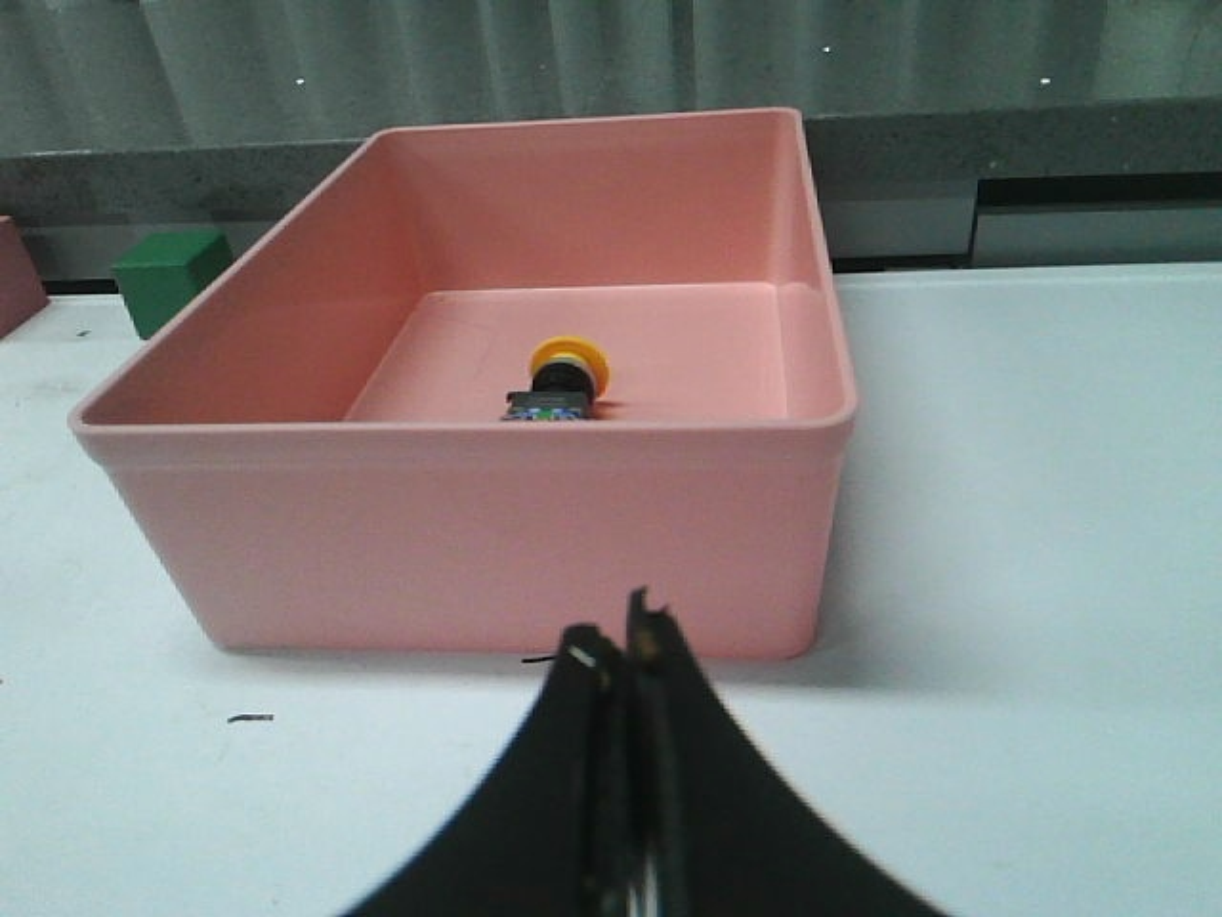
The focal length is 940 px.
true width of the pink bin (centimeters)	23.7
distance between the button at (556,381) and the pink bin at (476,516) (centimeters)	14.4
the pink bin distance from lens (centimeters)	29.1
